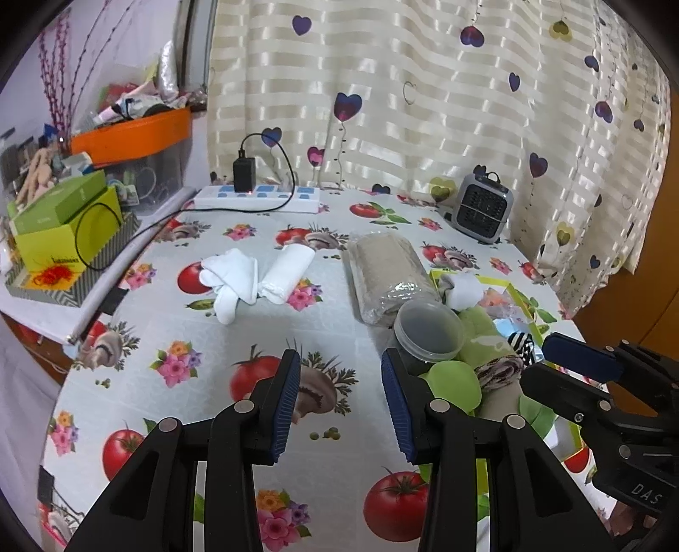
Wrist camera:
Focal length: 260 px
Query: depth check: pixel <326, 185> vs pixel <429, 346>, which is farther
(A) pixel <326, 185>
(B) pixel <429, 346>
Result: (A)
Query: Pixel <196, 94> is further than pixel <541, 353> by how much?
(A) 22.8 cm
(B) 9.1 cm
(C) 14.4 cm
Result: (C)
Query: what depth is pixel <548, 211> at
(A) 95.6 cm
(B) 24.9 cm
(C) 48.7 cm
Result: (C)
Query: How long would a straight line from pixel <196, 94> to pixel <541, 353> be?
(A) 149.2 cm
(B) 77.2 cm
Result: (B)
